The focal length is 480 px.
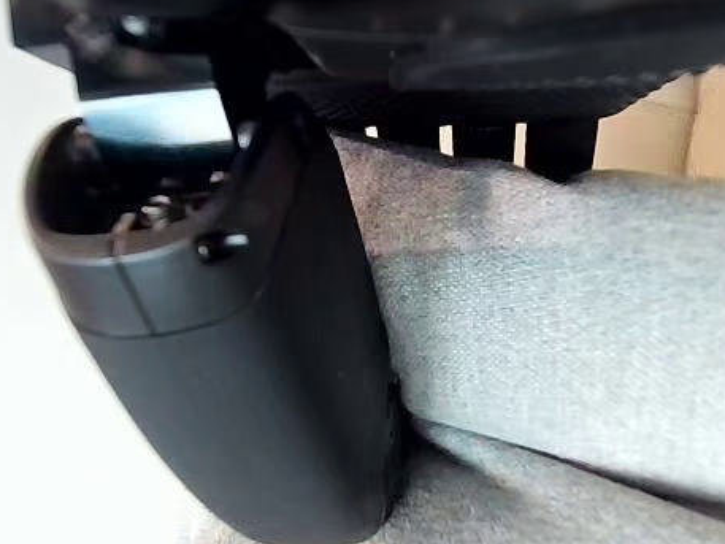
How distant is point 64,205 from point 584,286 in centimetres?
7.4

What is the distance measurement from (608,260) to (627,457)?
33 millimetres

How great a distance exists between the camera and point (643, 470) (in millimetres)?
77

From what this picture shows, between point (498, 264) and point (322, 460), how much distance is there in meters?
0.04

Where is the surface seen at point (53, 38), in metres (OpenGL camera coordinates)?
(-0.038, 0.029, -0.063)

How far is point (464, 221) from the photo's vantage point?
0.08 m

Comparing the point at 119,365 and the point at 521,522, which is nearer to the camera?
the point at 119,365

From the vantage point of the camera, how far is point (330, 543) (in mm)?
85

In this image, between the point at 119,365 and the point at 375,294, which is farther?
the point at 375,294

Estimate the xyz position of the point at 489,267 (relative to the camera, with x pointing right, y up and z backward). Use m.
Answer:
(0.021, 0.001, -0.077)

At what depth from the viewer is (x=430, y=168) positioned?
8.3cm

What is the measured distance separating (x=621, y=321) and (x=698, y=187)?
0.03 metres

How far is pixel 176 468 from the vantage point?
7.2cm

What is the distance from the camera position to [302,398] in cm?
6.4

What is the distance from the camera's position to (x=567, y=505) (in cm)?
8.0

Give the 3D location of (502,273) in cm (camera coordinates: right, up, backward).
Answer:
(2.3, 0.0, -7.7)

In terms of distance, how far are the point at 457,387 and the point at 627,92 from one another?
56mm

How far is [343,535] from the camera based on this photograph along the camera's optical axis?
0.08m

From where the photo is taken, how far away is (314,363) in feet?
0.21

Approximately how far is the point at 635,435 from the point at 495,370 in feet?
0.08
